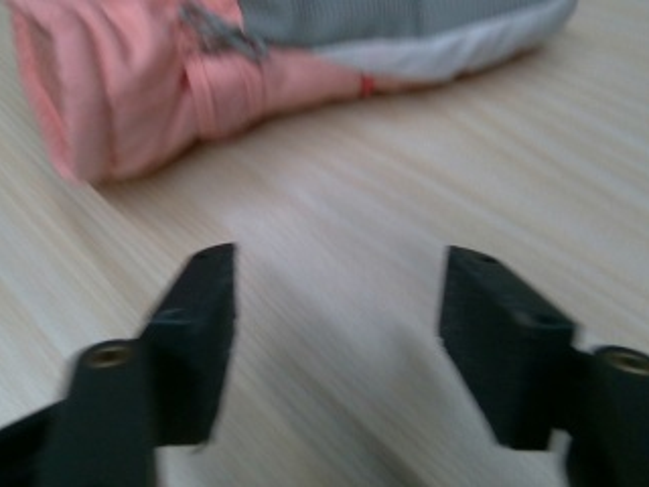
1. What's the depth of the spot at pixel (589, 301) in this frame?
13.0 centimeters
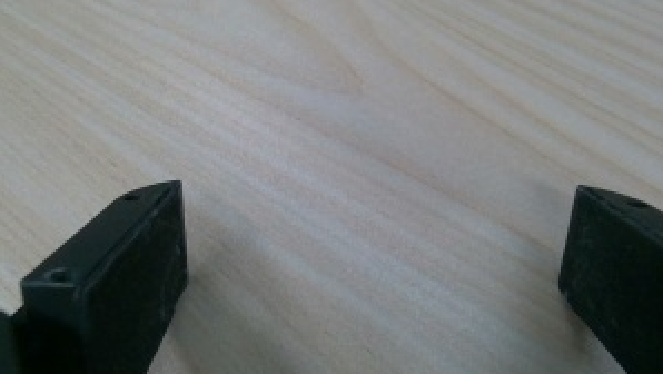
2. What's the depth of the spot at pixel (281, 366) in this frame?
9.7 centimeters
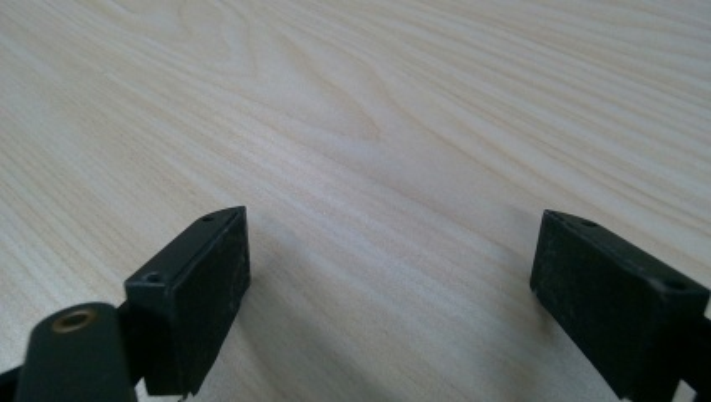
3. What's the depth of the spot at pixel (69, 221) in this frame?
11.3 centimeters
